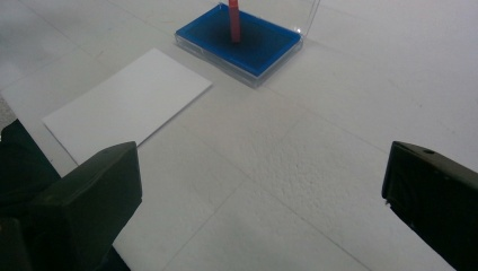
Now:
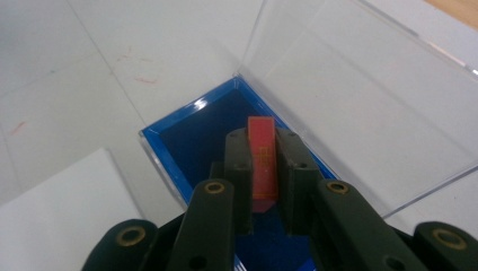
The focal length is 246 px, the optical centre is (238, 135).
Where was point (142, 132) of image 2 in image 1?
[176, 33]
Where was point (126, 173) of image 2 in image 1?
[170, 56]
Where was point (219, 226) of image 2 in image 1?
on the gripper
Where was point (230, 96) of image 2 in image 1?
[218, 12]
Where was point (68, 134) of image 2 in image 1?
[131, 50]
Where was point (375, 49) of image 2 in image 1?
out of view
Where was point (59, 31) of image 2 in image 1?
[105, 12]
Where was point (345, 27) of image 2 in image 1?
out of view
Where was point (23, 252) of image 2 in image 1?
[127, 91]
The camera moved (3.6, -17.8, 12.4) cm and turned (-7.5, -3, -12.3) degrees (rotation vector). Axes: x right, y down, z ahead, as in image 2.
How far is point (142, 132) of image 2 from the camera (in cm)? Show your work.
Same point in image 1: (176, 33)
Lens distortion: small
Corrected for the turn = (176, 33) rotated by (7.5, 3, 12.3) degrees = (214, -16)
Parallax in y = -16 - 132 = -148 px
Pixels from centre = -16 - 135 = -151 px
Depth = (focal length * move down - pixels from centre * move ahead) / parallax = (246 * (-17.8) - (-151) * 12.4) / (-148) = (-4378.8 - (-1872.4)) / (-148) = -2506.4 / (-148) = 16.9 cm
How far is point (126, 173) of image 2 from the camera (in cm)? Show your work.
Same point in image 1: (170, 56)
Lens distortion: small
Corrected for the turn = (170, 56) rotated by (7.5, 3, 12.3) degrees = (203, 8)
Parallax in y = 8 - 173 = -165 px
Pixels from centre = 8 - 135 = -127 px
Depth = (focal length * move down - pixels from centre * move ahead) / parallax = (246 * (-17.8) - (-127) * 12.4) / (-165) = (-4378.8 - (-1574.8)) / (-165) = -2804 / (-165) = 17.0 cm
